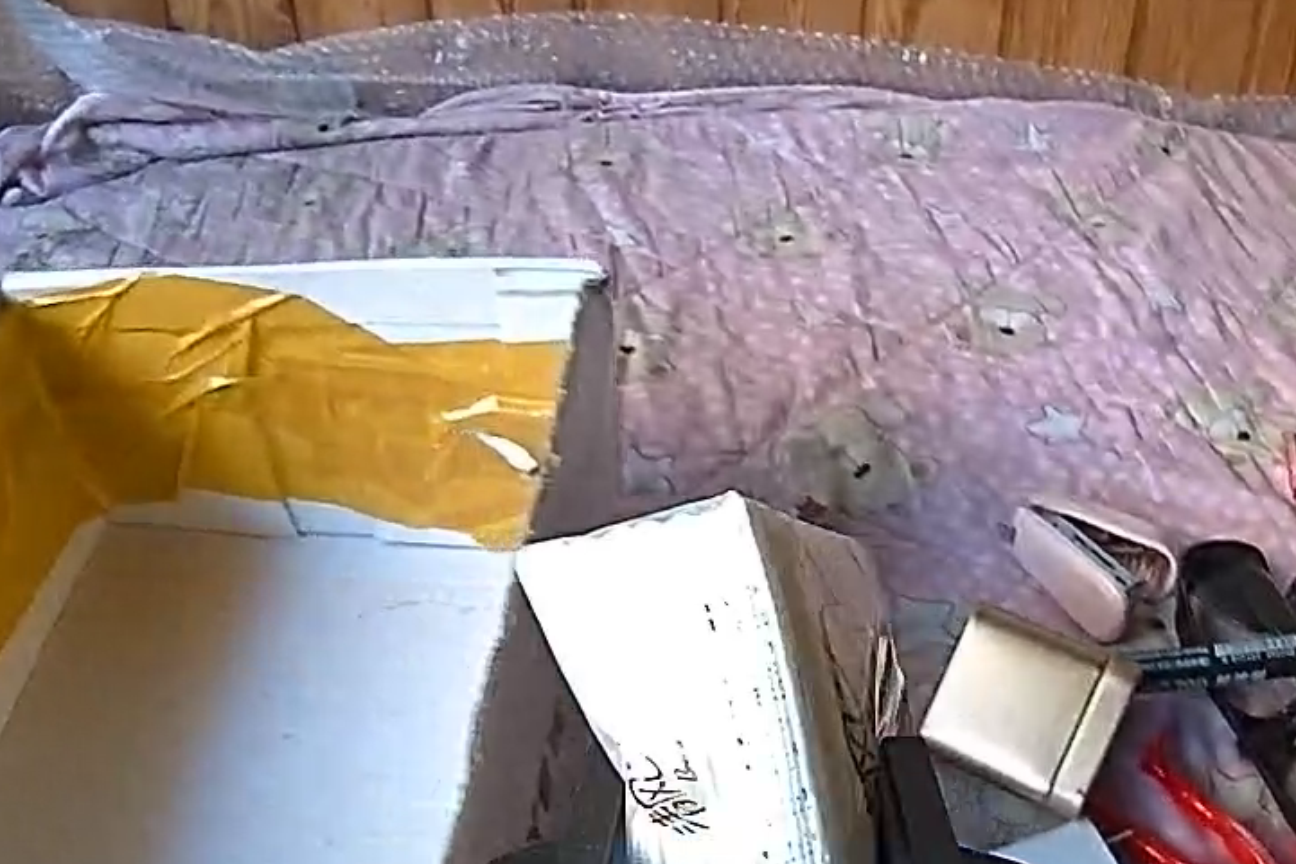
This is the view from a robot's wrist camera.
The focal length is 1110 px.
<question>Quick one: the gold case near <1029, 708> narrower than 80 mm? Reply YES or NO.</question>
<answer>YES</answer>
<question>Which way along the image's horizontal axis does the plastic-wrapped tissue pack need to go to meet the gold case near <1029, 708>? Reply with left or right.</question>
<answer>right</answer>
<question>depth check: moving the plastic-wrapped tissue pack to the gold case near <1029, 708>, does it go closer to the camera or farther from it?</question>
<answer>farther</answer>
